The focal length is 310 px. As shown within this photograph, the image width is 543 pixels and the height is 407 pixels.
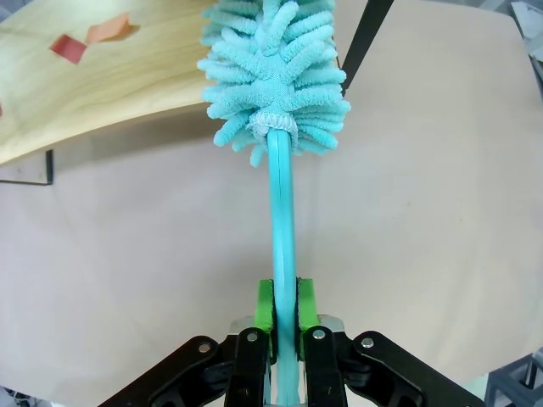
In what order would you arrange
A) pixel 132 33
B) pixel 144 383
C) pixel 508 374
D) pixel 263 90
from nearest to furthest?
1. pixel 144 383
2. pixel 263 90
3. pixel 132 33
4. pixel 508 374

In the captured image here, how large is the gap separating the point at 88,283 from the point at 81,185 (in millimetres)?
142

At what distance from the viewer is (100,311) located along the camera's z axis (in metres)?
0.38

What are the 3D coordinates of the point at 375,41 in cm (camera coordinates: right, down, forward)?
(13.7, -23.0, 36.7)

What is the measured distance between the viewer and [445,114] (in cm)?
36.4

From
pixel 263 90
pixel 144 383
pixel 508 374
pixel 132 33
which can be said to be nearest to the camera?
pixel 144 383

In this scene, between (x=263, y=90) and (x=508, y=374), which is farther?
(x=508, y=374)

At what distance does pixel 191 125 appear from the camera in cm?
37.3

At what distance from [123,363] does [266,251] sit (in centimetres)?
28.0

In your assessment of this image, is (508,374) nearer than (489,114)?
No

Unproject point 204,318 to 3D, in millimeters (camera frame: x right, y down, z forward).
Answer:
(-93, 142, 375)

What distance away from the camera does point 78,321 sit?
0.38m

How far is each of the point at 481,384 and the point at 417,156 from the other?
1.801ft

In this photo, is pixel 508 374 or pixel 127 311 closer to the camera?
pixel 127 311

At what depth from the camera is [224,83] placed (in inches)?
5.17

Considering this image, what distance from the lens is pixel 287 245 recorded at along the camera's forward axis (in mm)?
125

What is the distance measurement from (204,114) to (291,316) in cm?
31.4

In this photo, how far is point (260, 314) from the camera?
0.397 ft

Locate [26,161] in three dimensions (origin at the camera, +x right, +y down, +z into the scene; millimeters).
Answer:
(-405, -77, 379)

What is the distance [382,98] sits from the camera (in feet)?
1.20

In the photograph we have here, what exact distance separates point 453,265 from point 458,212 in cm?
7.3

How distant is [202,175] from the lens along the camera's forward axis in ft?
1.22
